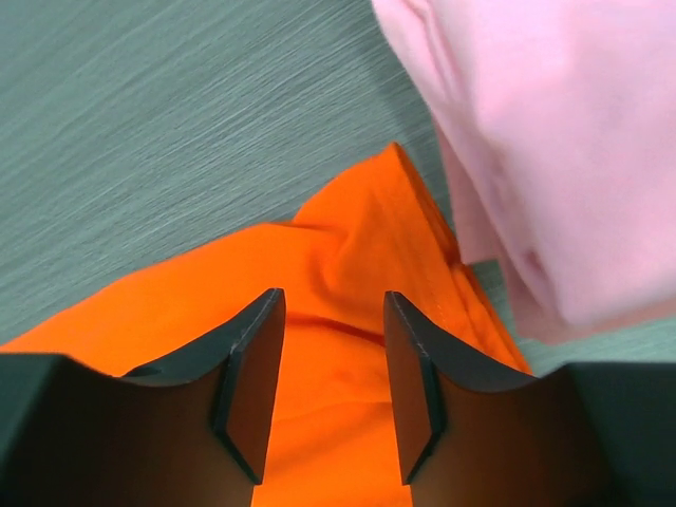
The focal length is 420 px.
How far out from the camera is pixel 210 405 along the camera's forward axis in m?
0.065

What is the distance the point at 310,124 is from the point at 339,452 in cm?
18.5

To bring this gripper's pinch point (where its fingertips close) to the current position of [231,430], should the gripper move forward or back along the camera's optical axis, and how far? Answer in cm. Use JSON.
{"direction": "back", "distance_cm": 7.3}

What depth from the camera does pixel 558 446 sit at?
37 mm

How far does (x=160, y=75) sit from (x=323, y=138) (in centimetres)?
13.3

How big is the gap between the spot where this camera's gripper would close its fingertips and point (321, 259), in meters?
0.071

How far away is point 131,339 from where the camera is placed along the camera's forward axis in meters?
0.266

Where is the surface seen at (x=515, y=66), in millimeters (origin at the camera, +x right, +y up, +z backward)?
(48, 51, -112)

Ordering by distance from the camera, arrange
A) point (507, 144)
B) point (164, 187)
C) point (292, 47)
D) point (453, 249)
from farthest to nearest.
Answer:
1. point (164, 187)
2. point (292, 47)
3. point (453, 249)
4. point (507, 144)

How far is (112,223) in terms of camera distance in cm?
28.8

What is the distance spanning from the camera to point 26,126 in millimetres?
321

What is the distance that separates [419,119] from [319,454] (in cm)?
19.0

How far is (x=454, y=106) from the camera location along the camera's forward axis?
0.135m

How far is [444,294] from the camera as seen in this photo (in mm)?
199

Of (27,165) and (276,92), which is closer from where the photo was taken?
(276,92)

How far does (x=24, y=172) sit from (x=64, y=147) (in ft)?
0.150

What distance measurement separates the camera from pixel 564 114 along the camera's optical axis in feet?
0.335

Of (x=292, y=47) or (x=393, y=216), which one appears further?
(x=292, y=47)

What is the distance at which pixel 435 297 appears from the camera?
20.0cm

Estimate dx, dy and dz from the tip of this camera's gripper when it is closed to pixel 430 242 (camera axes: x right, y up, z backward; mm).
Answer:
(47, 23, -53)

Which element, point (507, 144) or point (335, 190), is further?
point (335, 190)

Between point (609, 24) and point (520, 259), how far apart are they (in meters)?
0.063

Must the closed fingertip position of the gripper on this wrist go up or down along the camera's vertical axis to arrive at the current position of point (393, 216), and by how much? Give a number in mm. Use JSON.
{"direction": "up", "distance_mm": 37}

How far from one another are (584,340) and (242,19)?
0.267m

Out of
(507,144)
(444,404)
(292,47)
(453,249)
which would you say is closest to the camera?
(444,404)

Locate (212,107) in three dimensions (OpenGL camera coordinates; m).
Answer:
(-0.082, 0.094, -0.265)

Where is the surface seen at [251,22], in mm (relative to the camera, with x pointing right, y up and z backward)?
(-55, 145, -258)
